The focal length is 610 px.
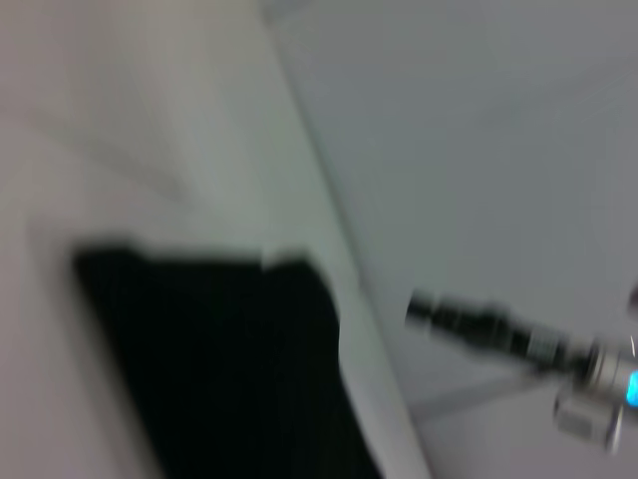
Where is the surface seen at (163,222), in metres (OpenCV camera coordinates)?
(-0.104, -0.015, 0.426)

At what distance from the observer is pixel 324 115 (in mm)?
999

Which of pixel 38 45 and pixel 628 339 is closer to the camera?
pixel 38 45

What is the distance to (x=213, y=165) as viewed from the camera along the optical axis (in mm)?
548

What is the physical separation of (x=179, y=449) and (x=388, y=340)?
0.568 metres

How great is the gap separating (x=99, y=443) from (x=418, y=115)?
0.749 m

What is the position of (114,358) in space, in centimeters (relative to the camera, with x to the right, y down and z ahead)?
(-10.4, 6.1, 32.1)

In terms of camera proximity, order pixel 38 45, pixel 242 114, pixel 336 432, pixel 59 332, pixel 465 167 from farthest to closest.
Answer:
pixel 465 167 > pixel 242 114 > pixel 336 432 > pixel 38 45 > pixel 59 332

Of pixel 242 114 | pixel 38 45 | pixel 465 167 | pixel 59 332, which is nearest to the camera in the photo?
pixel 59 332

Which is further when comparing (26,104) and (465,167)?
(465,167)

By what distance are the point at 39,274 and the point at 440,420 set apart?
0.652 metres

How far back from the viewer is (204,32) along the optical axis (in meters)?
0.682

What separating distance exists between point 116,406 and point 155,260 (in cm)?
10.8

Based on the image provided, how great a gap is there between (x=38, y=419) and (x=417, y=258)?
681mm

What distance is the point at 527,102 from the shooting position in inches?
33.90

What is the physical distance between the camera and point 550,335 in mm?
788

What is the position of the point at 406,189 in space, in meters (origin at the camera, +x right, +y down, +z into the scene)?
(0.142, -0.081, 0.914)

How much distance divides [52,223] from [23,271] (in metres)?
0.040

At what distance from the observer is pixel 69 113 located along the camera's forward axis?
0.378 meters

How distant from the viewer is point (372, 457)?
2.006 feet

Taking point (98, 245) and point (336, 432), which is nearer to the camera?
point (98, 245)

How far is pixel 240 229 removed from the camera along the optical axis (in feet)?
1.786

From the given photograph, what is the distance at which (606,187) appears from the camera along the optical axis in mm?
796
